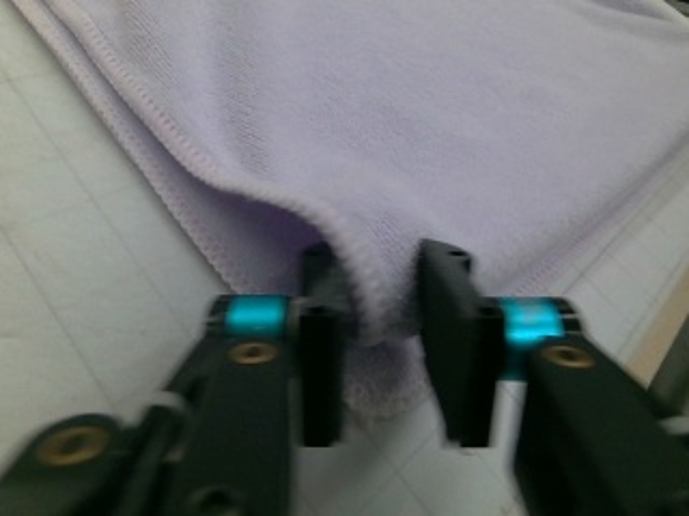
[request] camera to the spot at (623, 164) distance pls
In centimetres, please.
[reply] 19.9 centimetres
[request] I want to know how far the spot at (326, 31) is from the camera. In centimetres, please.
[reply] 17.7 centimetres
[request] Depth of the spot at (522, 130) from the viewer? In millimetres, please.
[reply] 189 millimetres
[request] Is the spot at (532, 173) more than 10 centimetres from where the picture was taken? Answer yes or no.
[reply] yes
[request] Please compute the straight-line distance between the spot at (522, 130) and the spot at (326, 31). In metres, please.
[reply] 0.087 metres
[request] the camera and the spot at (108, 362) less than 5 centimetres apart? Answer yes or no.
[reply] no
